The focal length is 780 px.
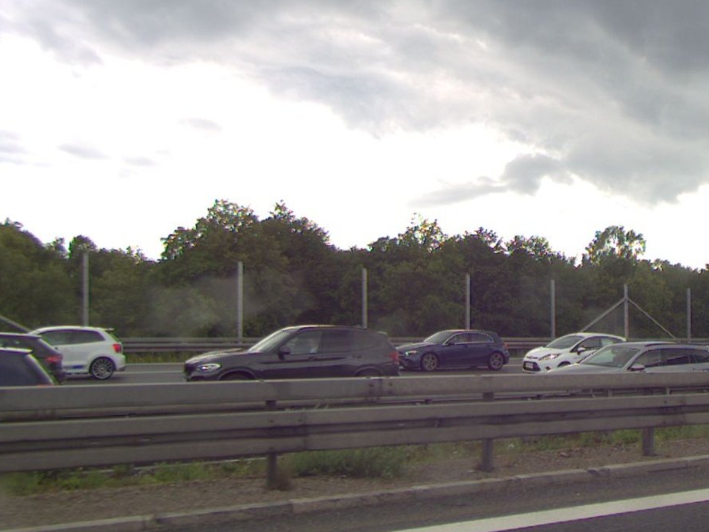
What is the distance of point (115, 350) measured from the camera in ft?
75.7

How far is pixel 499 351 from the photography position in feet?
91.8

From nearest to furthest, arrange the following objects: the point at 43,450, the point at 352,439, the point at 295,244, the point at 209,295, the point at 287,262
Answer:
the point at 43,450
the point at 352,439
the point at 209,295
the point at 287,262
the point at 295,244

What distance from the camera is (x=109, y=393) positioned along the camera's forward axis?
590cm

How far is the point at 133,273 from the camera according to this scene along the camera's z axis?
65.6 m

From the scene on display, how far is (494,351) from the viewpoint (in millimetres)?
27914

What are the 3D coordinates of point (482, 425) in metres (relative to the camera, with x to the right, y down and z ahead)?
(1.13, 1.34, 6.69)

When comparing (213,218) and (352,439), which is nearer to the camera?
(352,439)

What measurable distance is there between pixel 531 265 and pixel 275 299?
85.4ft

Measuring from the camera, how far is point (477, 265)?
76406 mm

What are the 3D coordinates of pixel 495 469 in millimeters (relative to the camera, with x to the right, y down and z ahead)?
(1296, 1801, 6993)

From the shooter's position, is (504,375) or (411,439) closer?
(411,439)

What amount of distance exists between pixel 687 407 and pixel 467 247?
69700 millimetres

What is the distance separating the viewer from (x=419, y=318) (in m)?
66.0

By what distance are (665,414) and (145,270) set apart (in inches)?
2427

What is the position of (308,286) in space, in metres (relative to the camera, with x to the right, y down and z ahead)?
(-4.25, 1.98, 77.76)

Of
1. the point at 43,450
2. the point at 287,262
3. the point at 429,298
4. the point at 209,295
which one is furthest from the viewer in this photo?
the point at 287,262

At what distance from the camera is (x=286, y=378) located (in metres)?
6.37

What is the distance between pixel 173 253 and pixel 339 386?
6144 cm

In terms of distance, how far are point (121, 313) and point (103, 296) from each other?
2.24m

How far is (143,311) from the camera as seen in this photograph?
6586 centimetres

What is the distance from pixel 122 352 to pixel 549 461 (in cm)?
1798
